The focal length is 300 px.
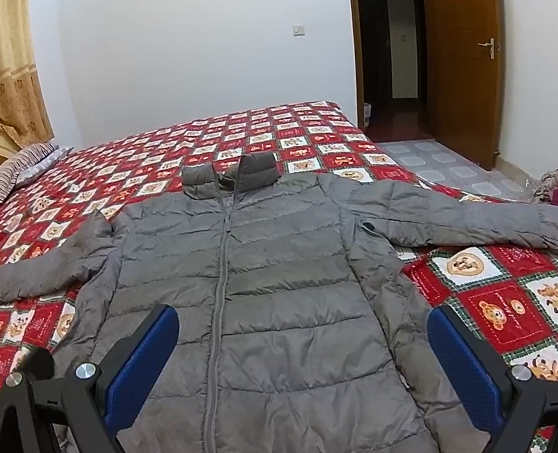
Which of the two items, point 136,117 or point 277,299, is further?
point 136,117

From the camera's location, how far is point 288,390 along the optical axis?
0.767 feet

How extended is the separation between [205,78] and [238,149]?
1342 mm

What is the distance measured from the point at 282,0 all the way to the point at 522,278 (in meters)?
2.187

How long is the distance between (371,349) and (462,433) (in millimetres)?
120

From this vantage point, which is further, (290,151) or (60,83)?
(60,83)

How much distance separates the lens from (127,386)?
0.228 ft

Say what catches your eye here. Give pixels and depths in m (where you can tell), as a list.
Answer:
- open door (460,41)
- floor (469,170): 1.721 m

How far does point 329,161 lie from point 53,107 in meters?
2.069

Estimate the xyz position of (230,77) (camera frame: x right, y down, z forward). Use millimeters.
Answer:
(-352, -1038, 1917)

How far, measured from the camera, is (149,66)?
1.701 m

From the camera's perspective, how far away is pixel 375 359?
24.5 cm

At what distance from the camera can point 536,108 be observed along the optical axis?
1137mm

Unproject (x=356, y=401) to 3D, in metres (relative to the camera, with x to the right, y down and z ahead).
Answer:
(0.060, 0.143, 0.210)

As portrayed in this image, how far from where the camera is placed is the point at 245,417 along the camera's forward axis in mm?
209

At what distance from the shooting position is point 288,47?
6.208 feet

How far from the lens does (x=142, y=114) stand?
1861 millimetres

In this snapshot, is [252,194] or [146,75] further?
[146,75]
